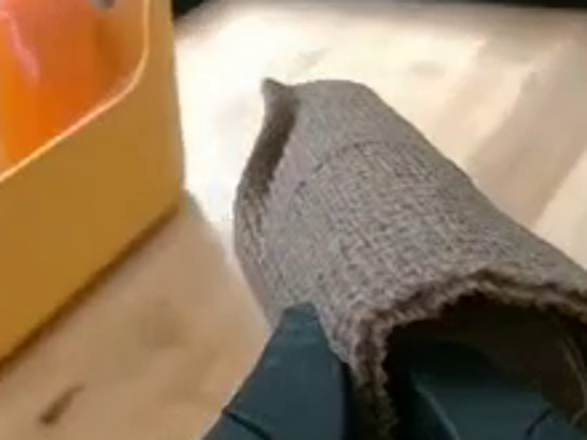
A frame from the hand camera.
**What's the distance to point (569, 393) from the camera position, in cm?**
10.2cm.

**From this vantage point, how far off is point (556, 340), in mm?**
103mm.

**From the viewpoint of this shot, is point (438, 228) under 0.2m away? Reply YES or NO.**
YES.

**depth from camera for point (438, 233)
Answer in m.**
0.102m.

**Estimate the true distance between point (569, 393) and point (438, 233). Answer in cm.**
2.4cm.

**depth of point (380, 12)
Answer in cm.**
55.7cm.

